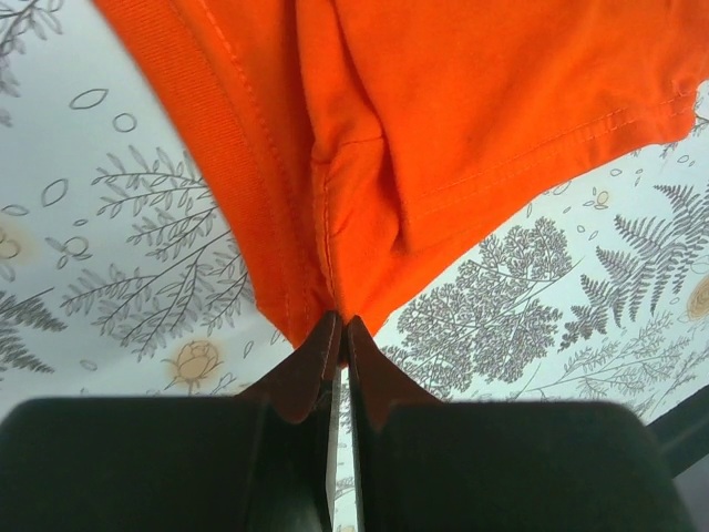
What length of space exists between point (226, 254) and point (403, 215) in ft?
0.232

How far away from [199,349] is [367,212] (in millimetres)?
89

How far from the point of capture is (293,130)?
0.505ft

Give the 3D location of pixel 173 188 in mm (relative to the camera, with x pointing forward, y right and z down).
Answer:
(151, -60, -28)

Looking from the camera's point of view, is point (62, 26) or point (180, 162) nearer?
point (62, 26)

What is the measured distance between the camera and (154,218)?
15.2 cm

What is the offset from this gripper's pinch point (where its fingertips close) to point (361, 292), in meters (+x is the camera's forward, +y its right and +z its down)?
(0.023, 0.008, -0.009)

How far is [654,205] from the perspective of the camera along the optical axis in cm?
24.9

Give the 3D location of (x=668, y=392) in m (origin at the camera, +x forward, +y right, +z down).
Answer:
(0.354, 0.266, 0.101)

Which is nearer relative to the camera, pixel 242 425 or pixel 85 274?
pixel 242 425

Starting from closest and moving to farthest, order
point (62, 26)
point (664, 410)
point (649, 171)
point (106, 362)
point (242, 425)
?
point (242, 425) → point (62, 26) → point (106, 362) → point (649, 171) → point (664, 410)

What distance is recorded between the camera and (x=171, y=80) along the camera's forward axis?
0.442 feet

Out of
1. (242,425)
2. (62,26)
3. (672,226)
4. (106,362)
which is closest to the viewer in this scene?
(242,425)

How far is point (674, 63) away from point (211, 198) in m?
0.220

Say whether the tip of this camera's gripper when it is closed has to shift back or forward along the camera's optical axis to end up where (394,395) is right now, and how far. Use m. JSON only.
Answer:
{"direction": "back", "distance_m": 0.070}

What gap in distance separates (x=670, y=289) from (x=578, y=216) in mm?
122

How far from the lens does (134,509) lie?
28 mm

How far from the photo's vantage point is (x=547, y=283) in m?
0.243

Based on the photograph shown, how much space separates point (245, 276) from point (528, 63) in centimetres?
14.3

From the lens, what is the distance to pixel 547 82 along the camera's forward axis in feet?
0.588

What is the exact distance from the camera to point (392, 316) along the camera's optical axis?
21.0 centimetres

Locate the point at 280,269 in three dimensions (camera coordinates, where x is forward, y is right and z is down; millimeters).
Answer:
(172, -26, 0)

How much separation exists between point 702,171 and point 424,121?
0.200 metres

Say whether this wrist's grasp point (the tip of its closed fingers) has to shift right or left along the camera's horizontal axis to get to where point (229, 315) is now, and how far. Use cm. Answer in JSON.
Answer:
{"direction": "left", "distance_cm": 4.6}

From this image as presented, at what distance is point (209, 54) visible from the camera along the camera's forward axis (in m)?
0.134

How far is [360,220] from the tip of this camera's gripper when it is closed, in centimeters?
4.1

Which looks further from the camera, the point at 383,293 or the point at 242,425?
the point at 383,293
